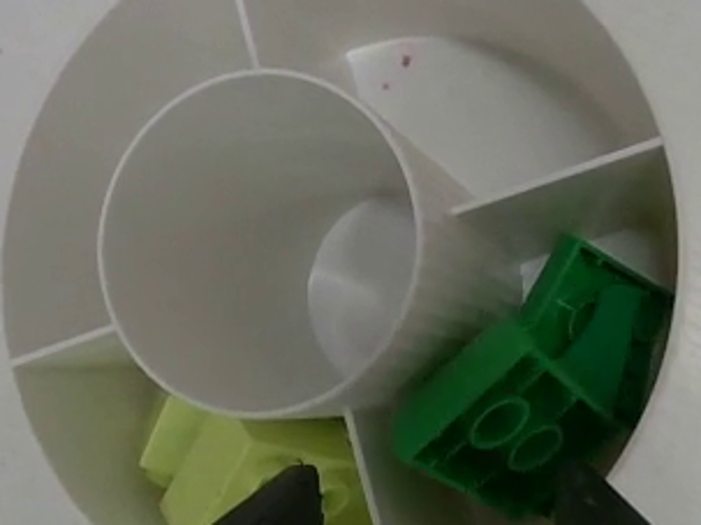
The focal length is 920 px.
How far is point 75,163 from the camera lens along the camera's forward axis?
22.1 centimetres

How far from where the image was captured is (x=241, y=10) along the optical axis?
0.653 feet

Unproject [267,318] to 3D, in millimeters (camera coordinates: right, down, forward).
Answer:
(-19, 14, 224)

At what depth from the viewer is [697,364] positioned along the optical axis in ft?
0.800

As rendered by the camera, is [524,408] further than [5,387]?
No

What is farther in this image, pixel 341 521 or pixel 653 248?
pixel 653 248

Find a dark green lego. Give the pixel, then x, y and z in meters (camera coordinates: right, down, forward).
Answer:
(524, 394), at (0.036, 0.027, 0.184)

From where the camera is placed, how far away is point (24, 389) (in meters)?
0.208

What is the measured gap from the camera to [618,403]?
19.8cm

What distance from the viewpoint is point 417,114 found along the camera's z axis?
266mm

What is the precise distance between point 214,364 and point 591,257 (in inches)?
3.51

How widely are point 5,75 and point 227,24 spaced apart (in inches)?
6.10

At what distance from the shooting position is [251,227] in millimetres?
212

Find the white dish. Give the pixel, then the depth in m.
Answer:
[130,107], 0.224 m

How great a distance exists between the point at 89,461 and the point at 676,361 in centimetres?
15.5

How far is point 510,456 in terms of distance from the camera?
7.40 inches

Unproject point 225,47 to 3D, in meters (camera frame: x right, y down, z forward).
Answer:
(-0.028, -0.049, 0.221)

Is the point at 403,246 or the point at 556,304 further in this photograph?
the point at 403,246
